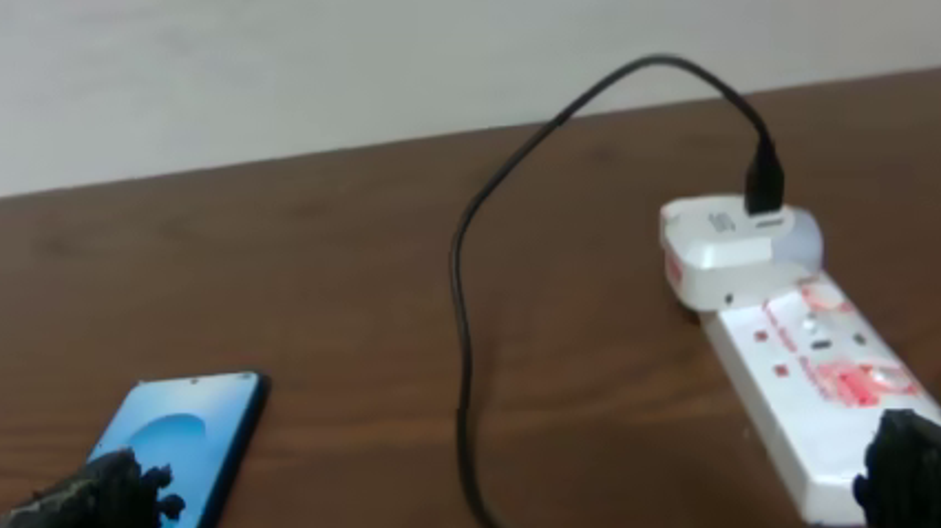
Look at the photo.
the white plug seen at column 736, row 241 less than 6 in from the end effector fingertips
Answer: No
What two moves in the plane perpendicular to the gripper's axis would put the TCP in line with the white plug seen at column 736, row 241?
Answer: In the end effector's frame, pointing the fingers straight at the white plug seen at column 736, row 241 calls for a shift of 4.5 in right and 2.6 in down.
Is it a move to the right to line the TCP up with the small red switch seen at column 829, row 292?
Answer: Yes
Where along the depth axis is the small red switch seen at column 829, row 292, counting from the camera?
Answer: Depth: 13.2 in.
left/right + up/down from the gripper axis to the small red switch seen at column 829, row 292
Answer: Move the gripper 6.4 in right and 3.6 in down.
